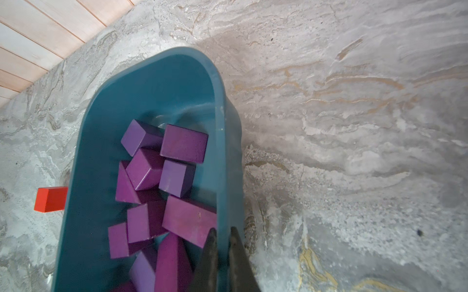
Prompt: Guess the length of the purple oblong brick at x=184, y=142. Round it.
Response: 4 cm

